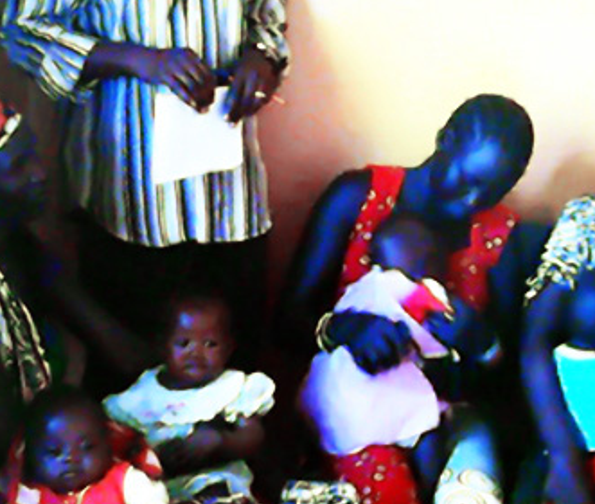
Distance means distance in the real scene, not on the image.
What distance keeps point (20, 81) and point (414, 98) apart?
2.63ft

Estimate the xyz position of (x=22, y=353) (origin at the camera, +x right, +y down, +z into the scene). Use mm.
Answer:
(-412, 152, 1903)

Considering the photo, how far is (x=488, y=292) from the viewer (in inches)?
88.3

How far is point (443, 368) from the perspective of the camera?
7.06 ft

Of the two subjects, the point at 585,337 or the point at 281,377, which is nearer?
the point at 585,337

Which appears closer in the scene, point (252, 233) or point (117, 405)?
point (117, 405)

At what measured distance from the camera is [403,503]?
6.66 ft

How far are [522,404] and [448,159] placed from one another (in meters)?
0.45

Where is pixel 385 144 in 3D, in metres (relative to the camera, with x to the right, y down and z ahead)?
(0.19, -0.22, 2.56)

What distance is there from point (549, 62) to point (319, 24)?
1.58 ft

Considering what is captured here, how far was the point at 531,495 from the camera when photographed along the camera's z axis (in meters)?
2.00

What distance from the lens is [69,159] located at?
2302mm

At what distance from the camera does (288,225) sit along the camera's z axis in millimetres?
2624

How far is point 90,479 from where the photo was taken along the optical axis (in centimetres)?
179

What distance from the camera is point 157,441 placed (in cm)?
196

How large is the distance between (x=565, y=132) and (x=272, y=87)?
2.14 ft

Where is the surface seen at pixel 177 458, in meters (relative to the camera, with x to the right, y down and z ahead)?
(-0.19, 0.32, 1.97)

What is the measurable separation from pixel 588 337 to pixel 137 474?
0.75m

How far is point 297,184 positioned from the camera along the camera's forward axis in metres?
2.61

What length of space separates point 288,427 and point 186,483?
0.36m
